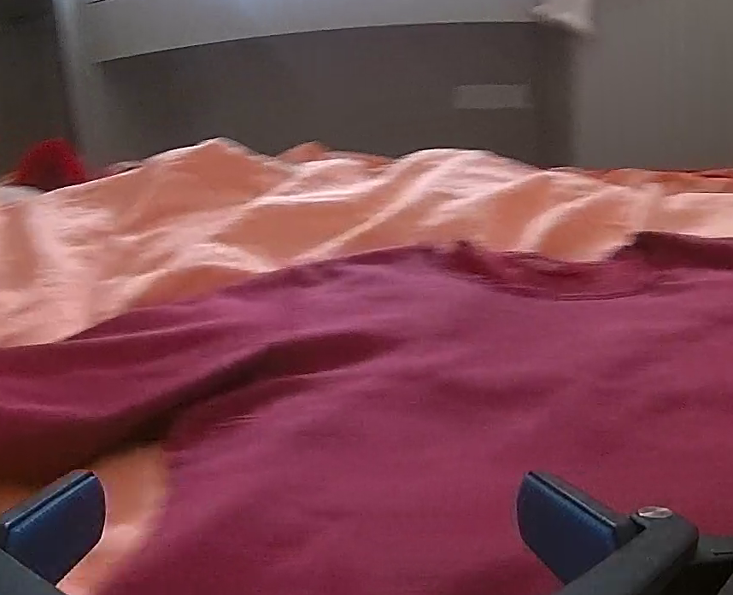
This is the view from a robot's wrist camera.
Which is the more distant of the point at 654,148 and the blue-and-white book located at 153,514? I can't spot any blue-and-white book.
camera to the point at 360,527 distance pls 20.2 centimetres
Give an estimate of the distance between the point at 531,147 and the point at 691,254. 190.6 centimetres
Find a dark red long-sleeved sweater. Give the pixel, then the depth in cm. 518,399, 27.2 centimetres
